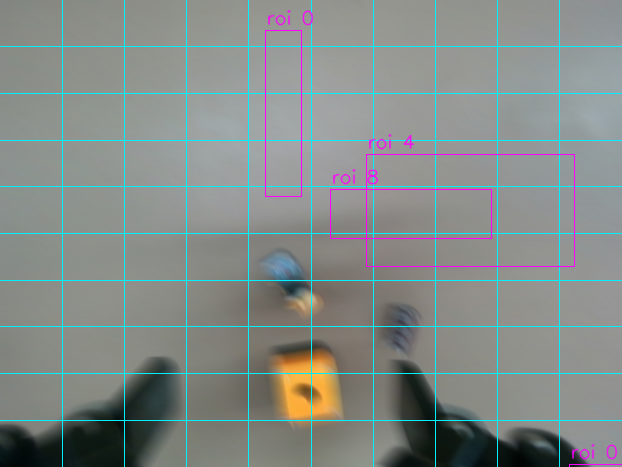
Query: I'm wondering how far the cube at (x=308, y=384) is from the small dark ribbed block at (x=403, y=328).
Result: 6.1in
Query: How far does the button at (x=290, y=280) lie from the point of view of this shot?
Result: 20.3in
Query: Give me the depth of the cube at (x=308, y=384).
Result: 19.5in
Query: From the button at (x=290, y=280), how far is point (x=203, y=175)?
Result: 7.2in
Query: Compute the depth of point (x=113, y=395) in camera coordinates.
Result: 21.1in
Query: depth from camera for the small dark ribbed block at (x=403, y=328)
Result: 21.0in
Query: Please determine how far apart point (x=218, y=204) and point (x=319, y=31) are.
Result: 10.3in
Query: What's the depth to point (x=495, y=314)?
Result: 22.4in
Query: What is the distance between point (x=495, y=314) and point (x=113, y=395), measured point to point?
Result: 22.7in
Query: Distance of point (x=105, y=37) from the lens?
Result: 18.2in
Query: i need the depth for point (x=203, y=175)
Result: 19.7in
